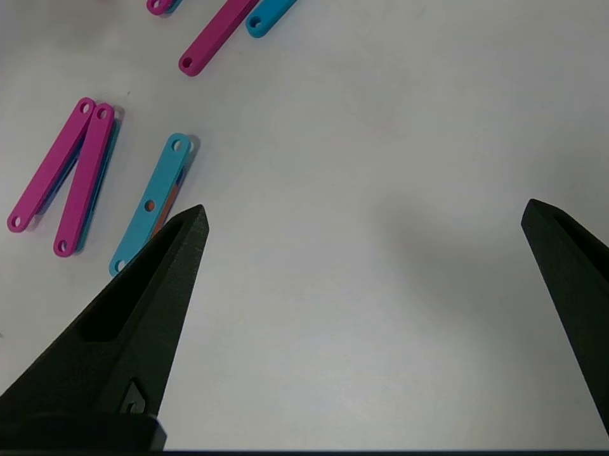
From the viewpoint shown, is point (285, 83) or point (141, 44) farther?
point (141, 44)

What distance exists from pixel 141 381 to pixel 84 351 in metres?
0.013

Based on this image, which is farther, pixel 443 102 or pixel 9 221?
pixel 9 221

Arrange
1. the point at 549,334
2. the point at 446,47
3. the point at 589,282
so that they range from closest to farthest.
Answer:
1. the point at 589,282
2. the point at 549,334
3. the point at 446,47

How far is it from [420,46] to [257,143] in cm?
13.4

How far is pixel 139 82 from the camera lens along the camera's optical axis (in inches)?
14.13

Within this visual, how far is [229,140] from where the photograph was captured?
31.9cm

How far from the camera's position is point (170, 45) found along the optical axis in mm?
355

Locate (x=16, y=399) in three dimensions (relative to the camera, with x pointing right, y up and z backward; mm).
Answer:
(-46, -28, -69)

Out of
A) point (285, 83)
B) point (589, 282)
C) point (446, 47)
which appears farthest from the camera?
point (285, 83)

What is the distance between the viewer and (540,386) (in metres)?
0.220

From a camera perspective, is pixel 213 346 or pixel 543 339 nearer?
pixel 543 339

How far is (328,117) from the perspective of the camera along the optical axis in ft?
0.967

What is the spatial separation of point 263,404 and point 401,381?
3.65 inches

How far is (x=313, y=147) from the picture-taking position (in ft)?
0.967

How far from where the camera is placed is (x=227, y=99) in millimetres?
326

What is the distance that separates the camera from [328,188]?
28.5 centimetres

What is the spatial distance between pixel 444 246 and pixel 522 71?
0.406 feet

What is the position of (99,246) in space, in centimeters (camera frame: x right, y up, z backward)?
(-16.3, -1.5, -34.2)

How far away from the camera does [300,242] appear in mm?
284

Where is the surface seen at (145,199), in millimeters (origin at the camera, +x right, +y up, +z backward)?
(-119, 22, -320)

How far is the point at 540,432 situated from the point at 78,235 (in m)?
0.350

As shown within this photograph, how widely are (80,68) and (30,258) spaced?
174 mm
